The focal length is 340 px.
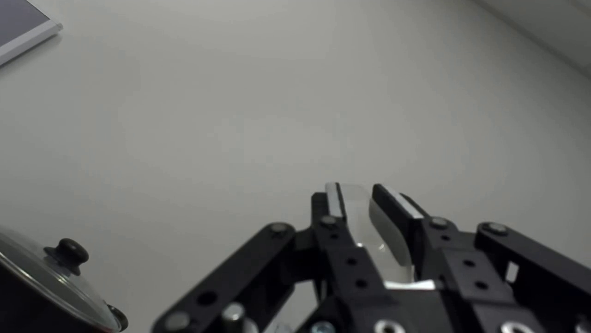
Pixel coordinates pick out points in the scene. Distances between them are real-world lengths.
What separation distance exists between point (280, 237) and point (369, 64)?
1.117 m

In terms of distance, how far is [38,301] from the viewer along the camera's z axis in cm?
35.1

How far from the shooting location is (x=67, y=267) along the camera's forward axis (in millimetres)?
445

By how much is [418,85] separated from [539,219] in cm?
53.7

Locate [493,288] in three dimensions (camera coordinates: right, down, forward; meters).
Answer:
(0.050, 0.031, 0.085)

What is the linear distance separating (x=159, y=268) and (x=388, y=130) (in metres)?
0.732

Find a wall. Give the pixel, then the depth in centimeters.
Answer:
(231, 116), 98.0 centimeters

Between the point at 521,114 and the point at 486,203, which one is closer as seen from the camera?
the point at 486,203

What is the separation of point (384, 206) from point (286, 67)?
99.1 cm

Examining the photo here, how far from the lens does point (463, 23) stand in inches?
52.41

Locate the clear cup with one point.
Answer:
[360,214]

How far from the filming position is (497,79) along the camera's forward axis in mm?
1208

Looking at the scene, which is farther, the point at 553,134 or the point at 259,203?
the point at 553,134

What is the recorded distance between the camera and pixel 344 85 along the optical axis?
1083 millimetres

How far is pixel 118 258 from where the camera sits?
784mm

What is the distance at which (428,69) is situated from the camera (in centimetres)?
117.6

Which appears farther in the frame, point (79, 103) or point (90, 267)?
point (79, 103)

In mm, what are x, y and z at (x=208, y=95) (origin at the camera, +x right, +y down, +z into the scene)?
(-256, -212, 1004)

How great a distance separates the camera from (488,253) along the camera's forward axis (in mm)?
113
